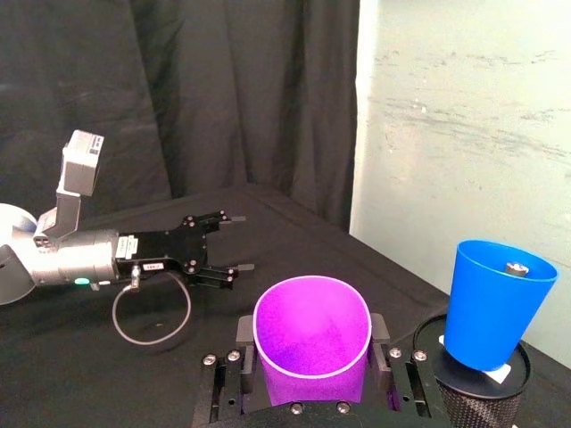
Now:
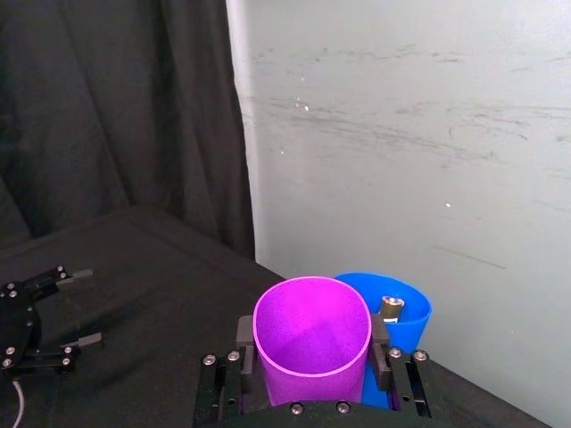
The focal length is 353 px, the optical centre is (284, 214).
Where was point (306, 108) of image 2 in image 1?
[423, 109]
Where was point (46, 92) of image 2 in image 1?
[203, 78]
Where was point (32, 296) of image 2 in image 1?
[204, 228]
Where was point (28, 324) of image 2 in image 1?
[203, 247]
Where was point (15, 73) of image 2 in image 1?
[184, 62]
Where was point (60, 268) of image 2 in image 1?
[222, 212]
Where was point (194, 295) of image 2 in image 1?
[308, 260]
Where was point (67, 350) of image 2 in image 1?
[230, 271]
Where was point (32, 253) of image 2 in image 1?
[172, 210]
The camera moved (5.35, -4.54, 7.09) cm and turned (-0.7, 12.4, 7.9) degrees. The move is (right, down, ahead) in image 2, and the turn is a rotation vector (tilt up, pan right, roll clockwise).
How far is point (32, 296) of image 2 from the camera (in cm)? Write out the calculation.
Match in image 1: (204, 228)
Lens distortion: small
With the camera's turn undone = (204, 228) rotated by (0.7, -12.4, -7.9) degrees = (121, 242)
Disparity in x = 121 - 32 = 89 px
Pixels from centre = 121 - 284 = -163 px
Depth = (focal length * move right - pixels from centre * move ahead) / disparity = (353 * 5.35 - (-163) * 7.09) / 89 = (1888.55 - (-1155.67)) / 89 = 3044.22 / 89 = 34.2 cm
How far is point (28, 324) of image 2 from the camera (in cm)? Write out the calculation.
Match in image 1: (203, 247)
Lens distortion: small
With the camera's turn undone = (203, 247) rotated by (0.7, -12.4, -7.9) degrees = (123, 262)
Disparity in x = 123 - 28 = 95 px
Pixels from centre = 123 - 284 = -161 px
Depth = (focal length * move right - pixels from centre * move ahead) / disparity = (353 * 5.35 - (-161) * 7.09) / 95 = (1888.55 - (-1141.49)) / 95 = 3030.04 / 95 = 31.9 cm
